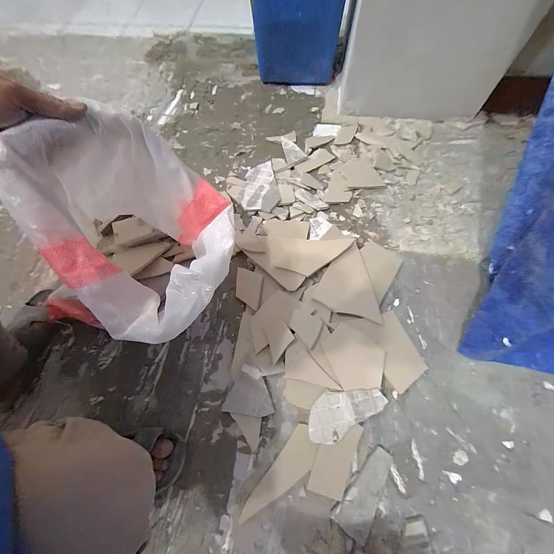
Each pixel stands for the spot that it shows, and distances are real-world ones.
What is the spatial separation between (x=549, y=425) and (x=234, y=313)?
669mm

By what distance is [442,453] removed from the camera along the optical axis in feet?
1.63

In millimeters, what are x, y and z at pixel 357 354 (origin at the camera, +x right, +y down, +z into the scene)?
(172, 167, 543)

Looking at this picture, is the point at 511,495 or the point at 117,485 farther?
the point at 511,495

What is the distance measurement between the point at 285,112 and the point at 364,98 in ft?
0.86

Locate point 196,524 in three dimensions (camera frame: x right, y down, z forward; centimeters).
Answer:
(-15.0, 45.8, 46.9)

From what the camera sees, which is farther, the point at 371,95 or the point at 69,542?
the point at 371,95

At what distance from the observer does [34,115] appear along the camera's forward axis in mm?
288

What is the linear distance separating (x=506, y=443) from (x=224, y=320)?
62.5 centimetres

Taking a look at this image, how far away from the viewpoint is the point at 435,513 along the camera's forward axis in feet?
1.52

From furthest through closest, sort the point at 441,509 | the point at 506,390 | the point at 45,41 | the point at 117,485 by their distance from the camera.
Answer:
1. the point at 45,41
2. the point at 506,390
3. the point at 441,509
4. the point at 117,485

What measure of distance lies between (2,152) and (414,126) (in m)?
0.98

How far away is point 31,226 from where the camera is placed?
30.5 centimetres

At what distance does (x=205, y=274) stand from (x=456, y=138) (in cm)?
91.5

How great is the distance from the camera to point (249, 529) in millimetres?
461

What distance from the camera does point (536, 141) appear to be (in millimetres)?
474

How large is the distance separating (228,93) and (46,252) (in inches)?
39.01

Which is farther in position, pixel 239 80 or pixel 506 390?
pixel 239 80

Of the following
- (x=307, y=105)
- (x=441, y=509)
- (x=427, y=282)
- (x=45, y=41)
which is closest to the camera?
(x=441, y=509)

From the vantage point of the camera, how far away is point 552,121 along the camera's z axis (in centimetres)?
44.8

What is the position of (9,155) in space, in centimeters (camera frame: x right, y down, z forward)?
(-29.8, -13.6, 28.3)

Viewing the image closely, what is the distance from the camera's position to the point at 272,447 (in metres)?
0.51

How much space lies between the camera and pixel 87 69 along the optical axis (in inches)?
41.41
